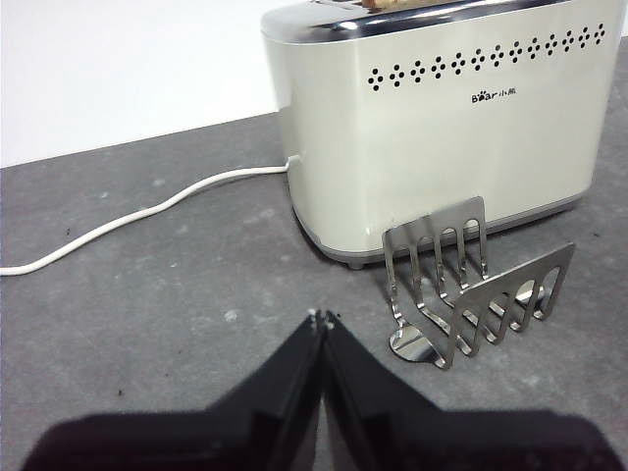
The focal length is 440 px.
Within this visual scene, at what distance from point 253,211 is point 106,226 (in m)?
0.152

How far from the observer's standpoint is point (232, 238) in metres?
0.420

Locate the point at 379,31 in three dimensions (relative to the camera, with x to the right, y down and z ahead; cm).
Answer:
(3.3, -11.6, 25.4)

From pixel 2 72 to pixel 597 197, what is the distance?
0.747 m

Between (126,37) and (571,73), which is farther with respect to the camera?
(126,37)

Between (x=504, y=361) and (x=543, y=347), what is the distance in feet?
0.086

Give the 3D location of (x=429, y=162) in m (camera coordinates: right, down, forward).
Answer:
(0.073, -0.050, 0.302)

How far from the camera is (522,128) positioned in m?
0.309

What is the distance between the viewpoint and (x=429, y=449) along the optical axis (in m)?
0.052

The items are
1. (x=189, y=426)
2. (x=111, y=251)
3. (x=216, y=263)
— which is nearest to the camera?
(x=189, y=426)

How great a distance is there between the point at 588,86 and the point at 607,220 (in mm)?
121

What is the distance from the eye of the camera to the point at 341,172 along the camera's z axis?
300mm

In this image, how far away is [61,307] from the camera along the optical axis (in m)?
0.361

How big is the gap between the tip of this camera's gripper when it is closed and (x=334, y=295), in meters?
0.200

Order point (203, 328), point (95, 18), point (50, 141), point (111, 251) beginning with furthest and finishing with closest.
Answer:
point (50, 141) → point (95, 18) → point (111, 251) → point (203, 328)

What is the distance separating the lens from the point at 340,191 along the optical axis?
309 millimetres

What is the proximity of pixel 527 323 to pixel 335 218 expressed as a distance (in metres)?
0.143

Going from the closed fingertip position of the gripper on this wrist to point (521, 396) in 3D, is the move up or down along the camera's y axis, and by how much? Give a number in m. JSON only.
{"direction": "down", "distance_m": 0.060}

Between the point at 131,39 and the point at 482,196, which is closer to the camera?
the point at 482,196

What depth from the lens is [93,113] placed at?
681 millimetres

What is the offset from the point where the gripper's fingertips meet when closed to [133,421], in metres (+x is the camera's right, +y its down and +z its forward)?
(-0.023, -0.004, -0.076)

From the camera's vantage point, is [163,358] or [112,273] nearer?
[163,358]

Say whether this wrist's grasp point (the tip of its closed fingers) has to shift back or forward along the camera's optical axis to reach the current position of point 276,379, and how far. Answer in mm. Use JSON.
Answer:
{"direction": "back", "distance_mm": 43}

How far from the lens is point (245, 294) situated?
1.135ft

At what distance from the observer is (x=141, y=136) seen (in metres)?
0.721

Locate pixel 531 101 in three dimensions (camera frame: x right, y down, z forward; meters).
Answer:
(0.140, -0.090, 0.300)

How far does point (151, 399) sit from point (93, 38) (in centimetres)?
56.8
